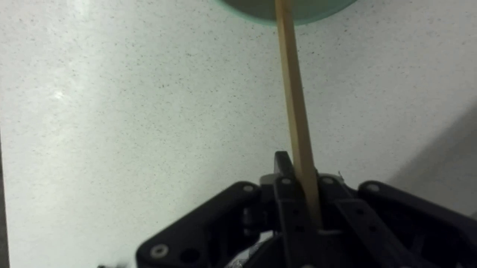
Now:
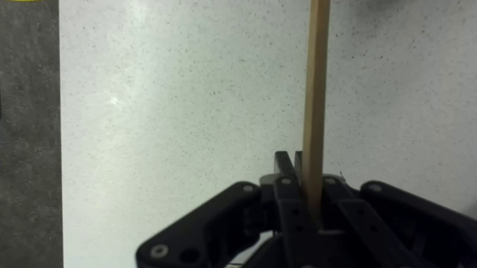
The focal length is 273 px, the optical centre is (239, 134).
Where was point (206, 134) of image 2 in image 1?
[157, 126]
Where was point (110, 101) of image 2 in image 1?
[54, 95]
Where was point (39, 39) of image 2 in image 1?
out of view
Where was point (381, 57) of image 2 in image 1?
[312, 53]
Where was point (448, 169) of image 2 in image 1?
[372, 148]
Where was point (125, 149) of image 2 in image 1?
[73, 144]
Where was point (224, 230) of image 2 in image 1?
on the gripper
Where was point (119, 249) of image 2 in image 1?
[73, 246]
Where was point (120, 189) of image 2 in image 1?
[71, 184]
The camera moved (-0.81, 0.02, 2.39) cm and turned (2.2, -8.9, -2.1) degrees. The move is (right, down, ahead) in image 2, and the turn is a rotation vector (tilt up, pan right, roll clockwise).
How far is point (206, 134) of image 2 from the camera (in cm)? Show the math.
Same point in image 1: (157, 126)
Lens distortion: small
With the camera's turn undone = (157, 126) rotated by (-2.2, 8.9, 2.1) degrees = (202, 134)
Disparity in x = 202 - 206 = -4 px, too small to triangulate
Depth: about 34.6 cm
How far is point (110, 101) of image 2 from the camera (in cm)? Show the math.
Same point in image 1: (54, 95)
Lens distortion: small
With the camera's turn undone = (54, 95) rotated by (-2.2, 8.9, 2.1) degrees = (112, 103)
Disparity in x = 112 - 110 = 2 px, too small to triangulate
Depth: about 31.8 cm
